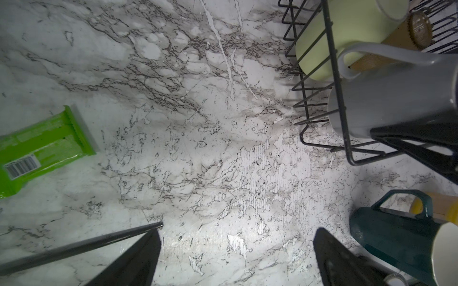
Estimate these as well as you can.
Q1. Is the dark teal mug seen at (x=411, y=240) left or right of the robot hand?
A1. Right.

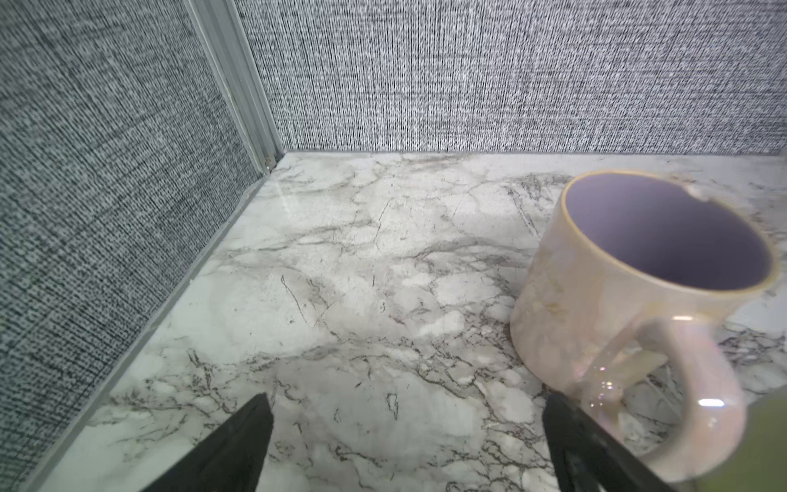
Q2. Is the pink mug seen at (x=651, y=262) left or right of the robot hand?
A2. Right.

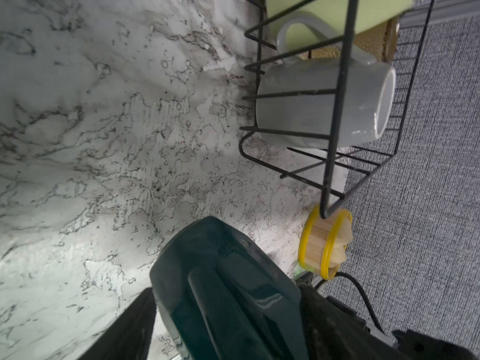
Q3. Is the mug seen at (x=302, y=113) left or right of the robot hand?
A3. Right.

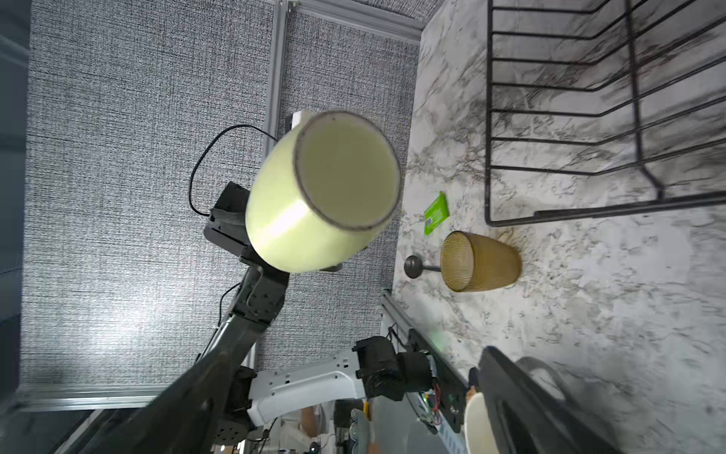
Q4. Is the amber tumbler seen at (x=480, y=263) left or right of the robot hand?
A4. Right.

